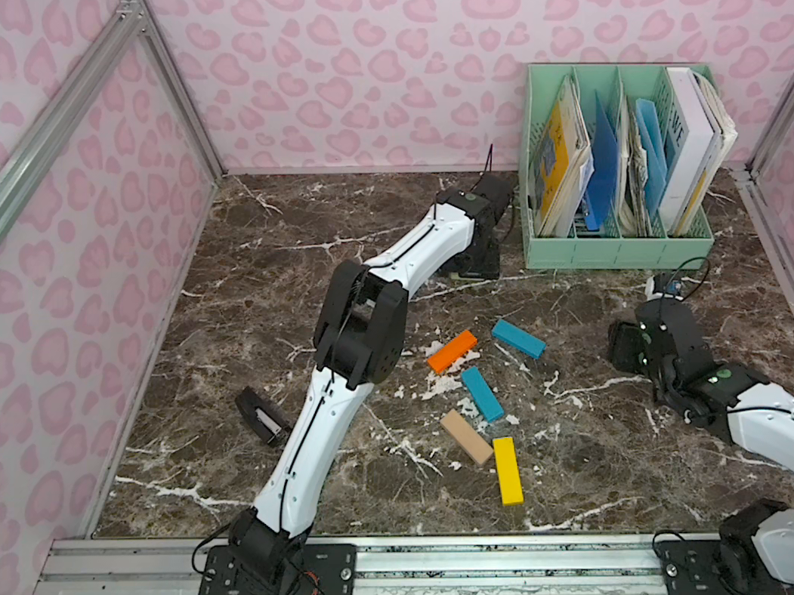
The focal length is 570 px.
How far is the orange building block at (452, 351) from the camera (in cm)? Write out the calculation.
True span ~ 9.2 cm
Opposite edges: (431, 368), (473, 334)
Apparent span = sqrt((473 - 431)**2 + (368 - 334)**2) = 54 px
Depth = focal length * true span / apparent span = 570 * 9.2 / 54 = 97.1 cm
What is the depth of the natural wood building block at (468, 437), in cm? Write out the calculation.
True span ~ 9.3 cm
Opposite edges: (445, 415), (490, 459)
Apparent span = sqrt((490 - 445)**2 + (459 - 415)**2) = 63 px
Depth = focal length * true span / apparent span = 570 * 9.3 / 63 = 84.1 cm
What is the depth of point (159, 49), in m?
1.007
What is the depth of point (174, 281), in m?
1.110
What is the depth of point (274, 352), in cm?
96.9
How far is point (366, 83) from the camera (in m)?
1.107
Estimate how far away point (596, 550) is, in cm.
77.9
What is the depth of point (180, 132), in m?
1.143
